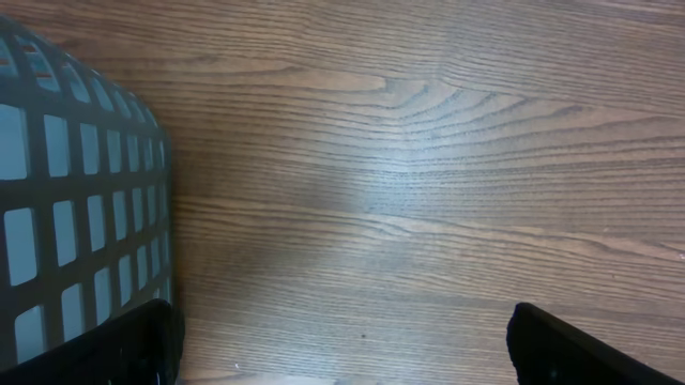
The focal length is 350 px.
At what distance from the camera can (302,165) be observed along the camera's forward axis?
31.1 centimetres

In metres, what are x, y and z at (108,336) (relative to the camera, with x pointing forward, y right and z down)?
(0.071, -0.049, 0.030)

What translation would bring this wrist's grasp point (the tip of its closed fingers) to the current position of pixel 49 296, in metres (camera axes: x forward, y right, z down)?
(0.038, -0.113, 0.006)

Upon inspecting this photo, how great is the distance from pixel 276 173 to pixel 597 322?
346mm

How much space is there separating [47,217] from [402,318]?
0.926 ft

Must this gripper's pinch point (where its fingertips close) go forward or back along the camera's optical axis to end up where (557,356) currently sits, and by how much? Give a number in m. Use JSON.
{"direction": "back", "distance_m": 0.021}

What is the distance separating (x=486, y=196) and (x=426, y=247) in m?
0.073

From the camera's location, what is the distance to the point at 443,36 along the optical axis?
0.308 metres

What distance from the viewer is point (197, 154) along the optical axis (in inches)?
11.99

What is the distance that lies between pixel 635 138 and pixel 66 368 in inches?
16.88

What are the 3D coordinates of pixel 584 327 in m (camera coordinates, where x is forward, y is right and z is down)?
(0.342, 0.240, 0.133)

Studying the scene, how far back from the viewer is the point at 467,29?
308 mm

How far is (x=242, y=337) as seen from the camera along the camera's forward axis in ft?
1.060

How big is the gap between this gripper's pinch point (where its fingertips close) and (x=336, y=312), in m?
0.243

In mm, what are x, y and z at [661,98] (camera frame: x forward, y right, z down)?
(325, 300, -90)

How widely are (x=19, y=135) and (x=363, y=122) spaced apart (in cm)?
23.4

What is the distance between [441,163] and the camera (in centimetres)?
31.7

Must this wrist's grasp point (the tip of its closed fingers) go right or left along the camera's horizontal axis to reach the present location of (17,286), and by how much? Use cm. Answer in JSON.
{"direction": "left", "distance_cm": 11.1}

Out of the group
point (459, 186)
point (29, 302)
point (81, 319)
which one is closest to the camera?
point (29, 302)

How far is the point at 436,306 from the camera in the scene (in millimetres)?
330

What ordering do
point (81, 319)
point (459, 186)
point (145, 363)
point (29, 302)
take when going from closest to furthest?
point (145, 363), point (29, 302), point (81, 319), point (459, 186)

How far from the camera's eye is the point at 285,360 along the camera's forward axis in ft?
1.073

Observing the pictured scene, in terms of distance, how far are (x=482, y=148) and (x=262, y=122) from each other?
0.200 m

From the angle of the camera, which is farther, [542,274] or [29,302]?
[542,274]

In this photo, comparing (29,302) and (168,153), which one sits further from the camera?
(168,153)

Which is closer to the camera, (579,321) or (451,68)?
(451,68)

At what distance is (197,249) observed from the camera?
31.3cm
